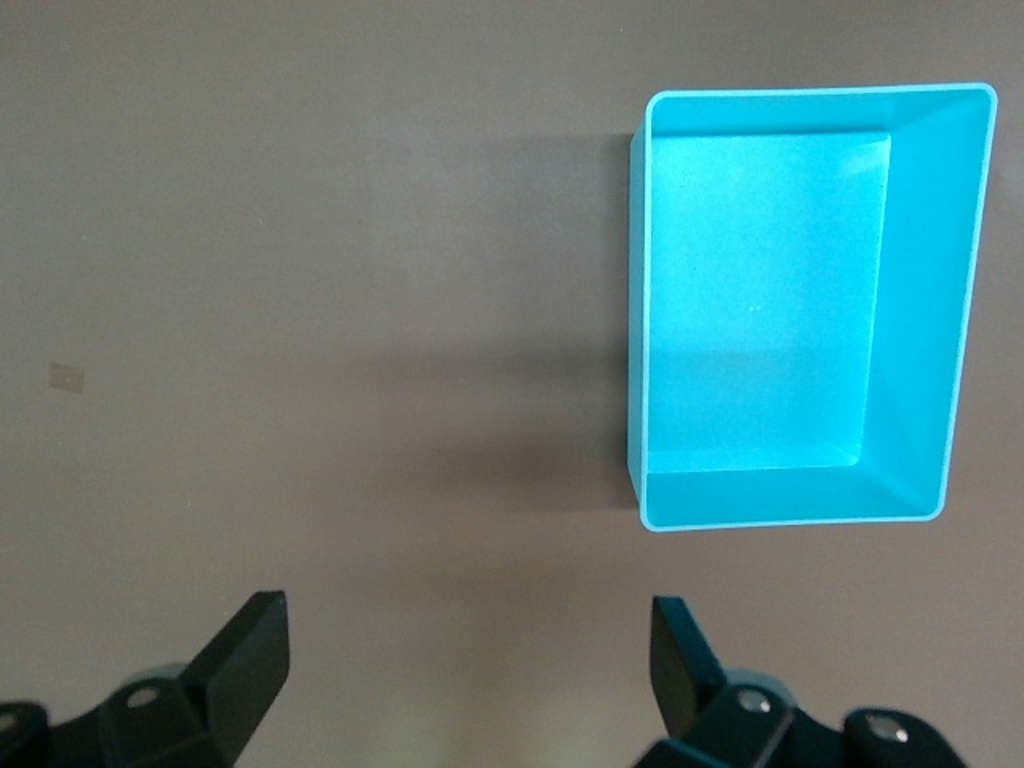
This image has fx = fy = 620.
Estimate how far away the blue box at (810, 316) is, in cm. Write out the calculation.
Physical size ≈ 31.8 cm
Edge pixels: (809, 523), (813, 90)
Size in the image = √((813 − 809)² + (523 − 90)²) = 433 px
Distance = focal length × physical size ÷ size in the image = 620 × 31.8 ÷ 433 = 45.5 cm
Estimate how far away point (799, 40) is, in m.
0.498
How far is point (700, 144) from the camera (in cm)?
51.4
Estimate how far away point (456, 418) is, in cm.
56.2
